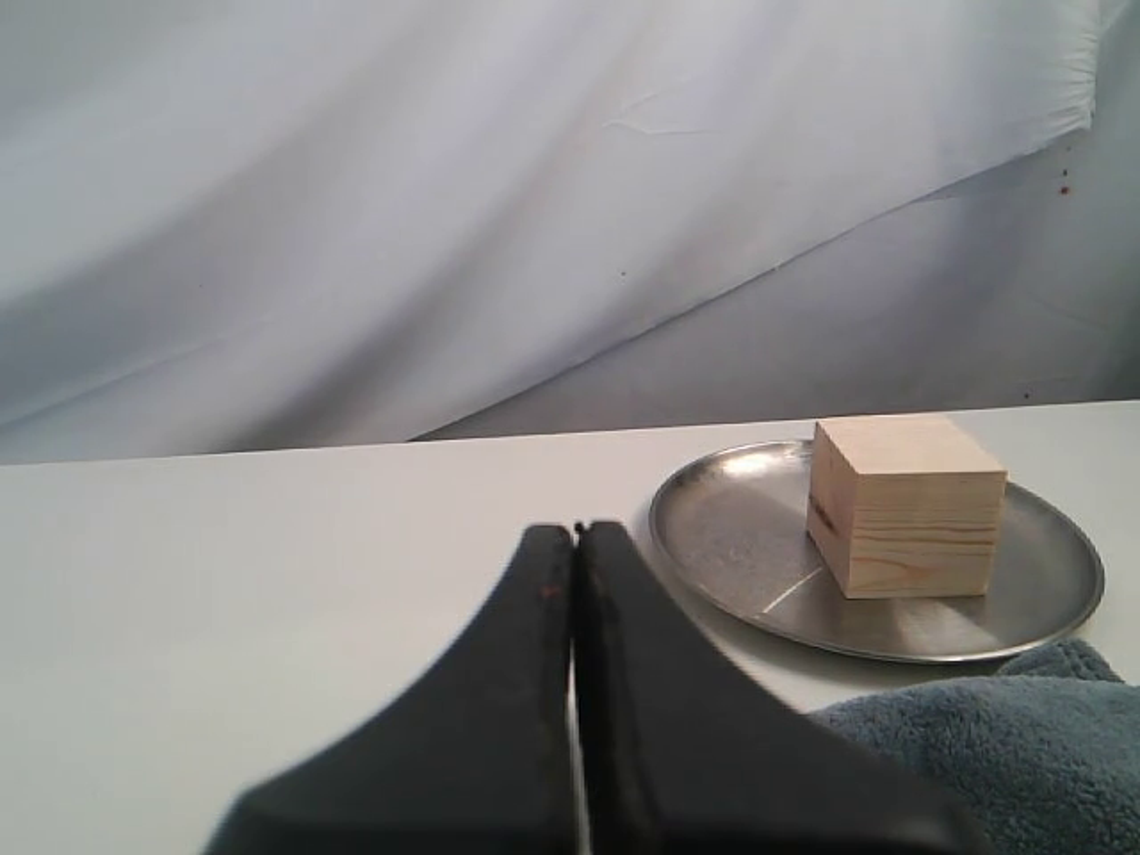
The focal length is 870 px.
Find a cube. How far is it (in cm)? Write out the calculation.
Location: (907, 506)
Edge pixels: (809, 507), (1003, 507)
Apparent size = 1003 - 809 = 194 px
Real size ≈ 8.8 cm
Depth = focal length · real size / apparent size = 870 · 8.8 / 194 = 39.5 cm
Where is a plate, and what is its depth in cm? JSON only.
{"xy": [711, 521], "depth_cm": 46.3}
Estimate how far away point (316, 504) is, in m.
0.508
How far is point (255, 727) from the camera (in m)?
0.335
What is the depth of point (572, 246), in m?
0.691
